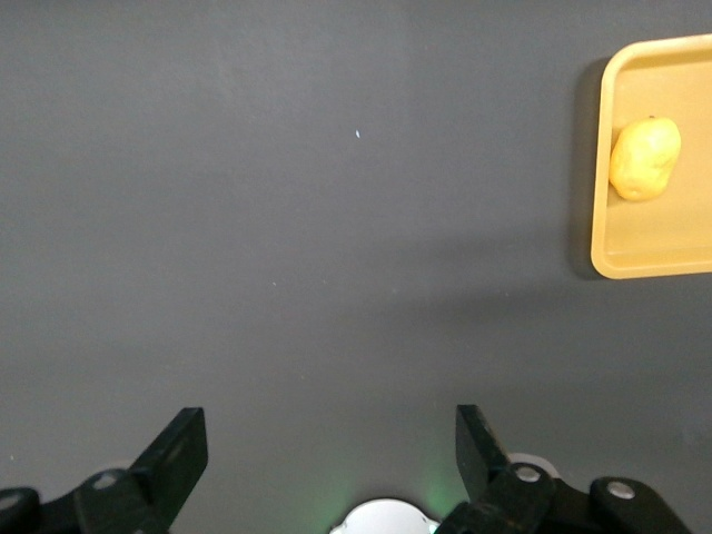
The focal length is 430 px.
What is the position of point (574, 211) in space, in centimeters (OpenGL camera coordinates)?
(26.5, 7.4, -52.8)

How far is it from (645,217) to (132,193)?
0.64 meters

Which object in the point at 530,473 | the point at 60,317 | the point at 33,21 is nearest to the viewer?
the point at 530,473

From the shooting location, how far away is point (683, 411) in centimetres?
60.2

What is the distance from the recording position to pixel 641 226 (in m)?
0.53

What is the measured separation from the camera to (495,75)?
486mm

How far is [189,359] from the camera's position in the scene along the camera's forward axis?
1.985ft

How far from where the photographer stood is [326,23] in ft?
1.56

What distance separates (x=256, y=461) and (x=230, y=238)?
345 mm

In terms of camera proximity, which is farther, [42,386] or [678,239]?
[42,386]

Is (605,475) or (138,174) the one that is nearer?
(138,174)

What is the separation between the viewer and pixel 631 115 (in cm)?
49.4

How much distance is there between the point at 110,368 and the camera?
2.013 feet

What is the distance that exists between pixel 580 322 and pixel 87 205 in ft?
2.16

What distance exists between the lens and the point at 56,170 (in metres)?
0.53

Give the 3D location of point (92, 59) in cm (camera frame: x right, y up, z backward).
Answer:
(-30.9, 24.6, -49.5)

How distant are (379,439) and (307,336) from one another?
0.19 meters

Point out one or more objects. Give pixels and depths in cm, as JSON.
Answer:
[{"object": "potato", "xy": [644, 159], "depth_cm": 46.3}, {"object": "tray", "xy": [668, 239], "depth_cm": 53.3}]
